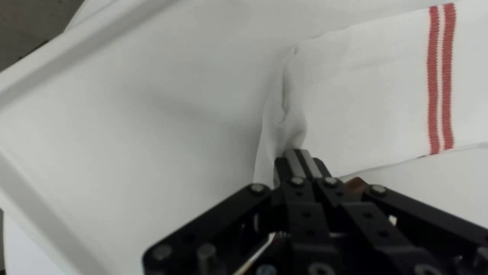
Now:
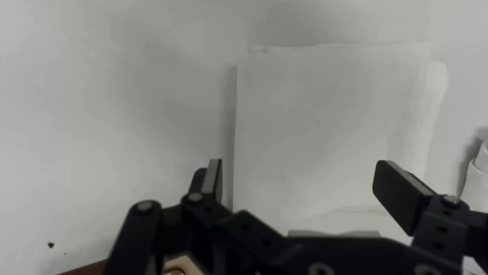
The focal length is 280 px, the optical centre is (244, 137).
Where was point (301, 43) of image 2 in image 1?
[389, 11]
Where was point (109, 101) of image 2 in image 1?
[243, 101]
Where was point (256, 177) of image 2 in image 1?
[370, 138]
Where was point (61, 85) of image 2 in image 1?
[206, 97]
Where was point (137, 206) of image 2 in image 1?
on the gripper
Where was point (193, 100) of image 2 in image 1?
[307, 84]
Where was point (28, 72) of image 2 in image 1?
[182, 94]
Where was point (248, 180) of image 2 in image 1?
[363, 143]
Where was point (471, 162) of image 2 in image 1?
out of view
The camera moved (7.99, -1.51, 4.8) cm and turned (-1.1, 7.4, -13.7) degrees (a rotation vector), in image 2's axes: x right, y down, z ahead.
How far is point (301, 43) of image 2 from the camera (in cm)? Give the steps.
Same point in image 1: (389, 11)
Lens distortion: small
Without the rotation = (389, 11) rotated by (1.1, -7.4, 13.7) degrees = (371, 44)
Parallax in x = 371 - 301 = 70 px
Pixels from centre = 371 - 244 = 127 px
Depth = (focal length * move right - pixels from centre * move ahead) / parallax = (280 * 7.99 - 127 * 4.8) / 70 = (2237.2 - 609.6) / 70 = 1627.6 / 70 = 23.3 cm
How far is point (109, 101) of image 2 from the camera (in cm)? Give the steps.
Same point in image 1: (243, 101)
Lens distortion: small
Without the rotation = (243, 101) rotated by (1.1, -7.4, 13.7) degrees = (216, 92)
Parallax in x = 216 - 109 = 107 px
Pixels from centre = 216 - 244 = -28 px
Depth = (focal length * move right - pixels from centre * move ahead) / parallax = (280 * 7.99 - (-28) * 4.8) / 107 = (2237.2 - (-134.4)) / 107 = 2371.6 / 107 = 22.2 cm
